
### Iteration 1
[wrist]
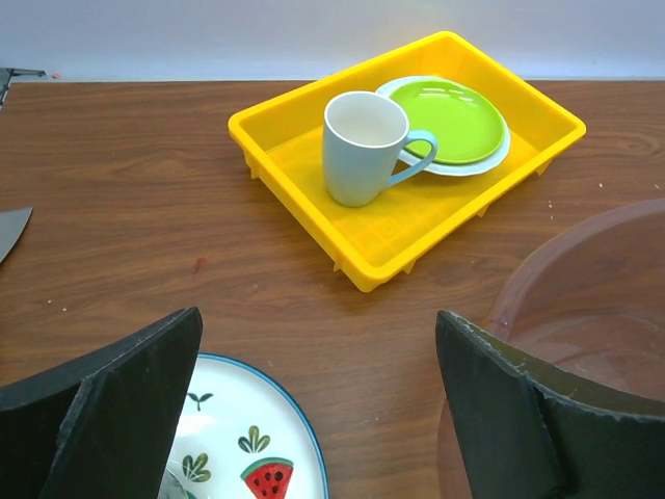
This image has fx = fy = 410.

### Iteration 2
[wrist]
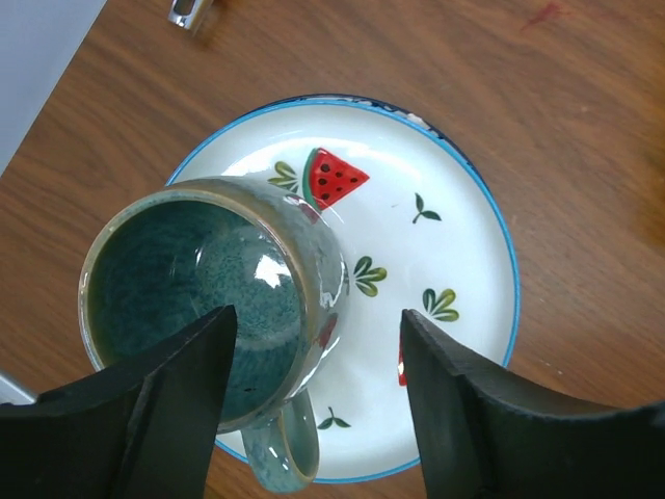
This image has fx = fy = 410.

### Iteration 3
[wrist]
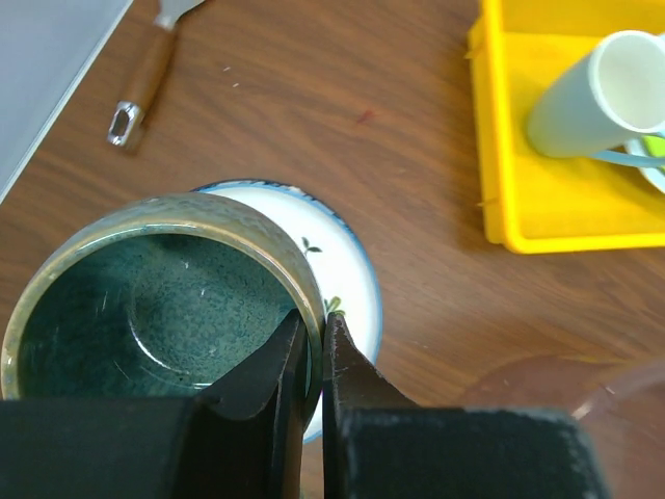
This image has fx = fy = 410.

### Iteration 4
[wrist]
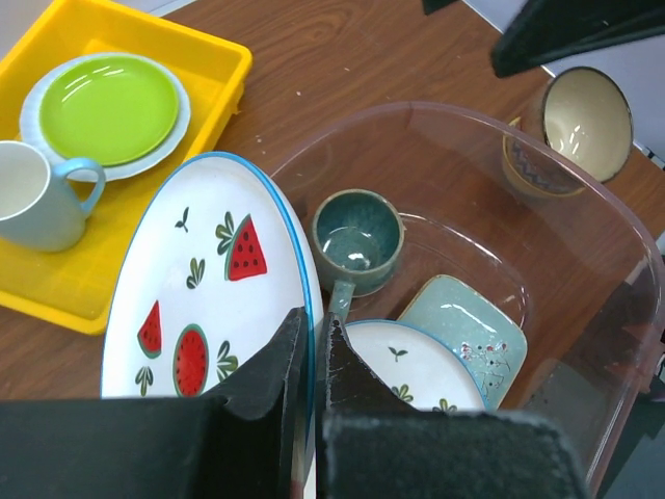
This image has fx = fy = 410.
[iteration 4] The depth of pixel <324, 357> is 10.0 cm.

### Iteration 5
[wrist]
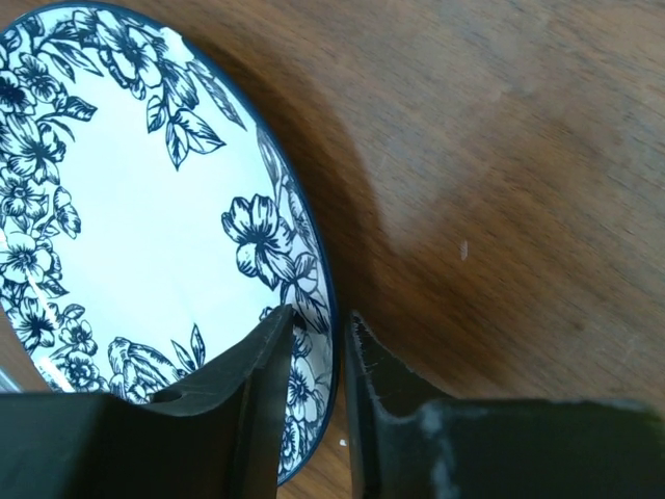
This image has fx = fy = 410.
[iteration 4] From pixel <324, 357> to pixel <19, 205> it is 42.4 cm.
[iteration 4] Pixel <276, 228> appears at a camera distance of 16.1 cm.
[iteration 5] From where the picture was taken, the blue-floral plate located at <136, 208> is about 17.7 cm away.
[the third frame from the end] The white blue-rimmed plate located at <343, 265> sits 32.2 cm from the camera.
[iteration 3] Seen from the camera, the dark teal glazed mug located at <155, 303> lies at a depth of 16.0 cm.
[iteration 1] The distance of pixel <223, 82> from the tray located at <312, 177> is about 21.1 cm.
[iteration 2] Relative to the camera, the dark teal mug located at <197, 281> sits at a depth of 20.5 cm.
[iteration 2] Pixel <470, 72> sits 24.9 cm from the camera.
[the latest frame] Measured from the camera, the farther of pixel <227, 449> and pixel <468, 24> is pixel <468, 24>.
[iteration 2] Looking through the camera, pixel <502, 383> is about 8.2 cm away.
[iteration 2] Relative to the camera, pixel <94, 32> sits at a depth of 26.3 cm.
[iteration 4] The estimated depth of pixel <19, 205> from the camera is 38.6 cm.
